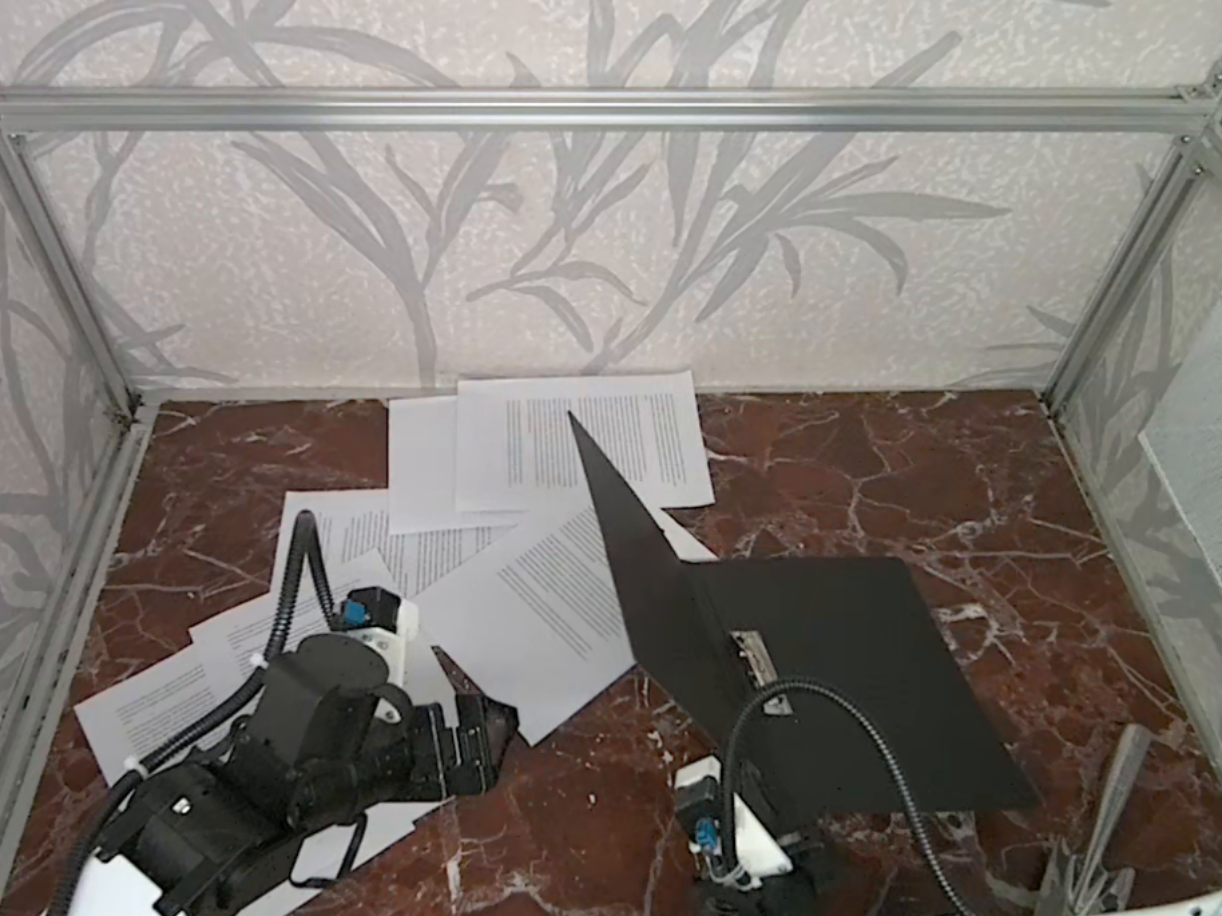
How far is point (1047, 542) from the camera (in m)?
1.11
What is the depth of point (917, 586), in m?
1.06
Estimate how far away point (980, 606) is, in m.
1.05
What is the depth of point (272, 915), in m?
0.84
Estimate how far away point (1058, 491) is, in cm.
115.9
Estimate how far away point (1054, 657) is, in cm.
101.2
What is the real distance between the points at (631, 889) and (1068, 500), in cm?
69.4
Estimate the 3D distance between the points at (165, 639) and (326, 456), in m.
0.29
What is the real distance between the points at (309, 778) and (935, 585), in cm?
74.5
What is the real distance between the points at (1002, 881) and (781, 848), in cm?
32.0
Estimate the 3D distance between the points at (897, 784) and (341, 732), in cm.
32.5
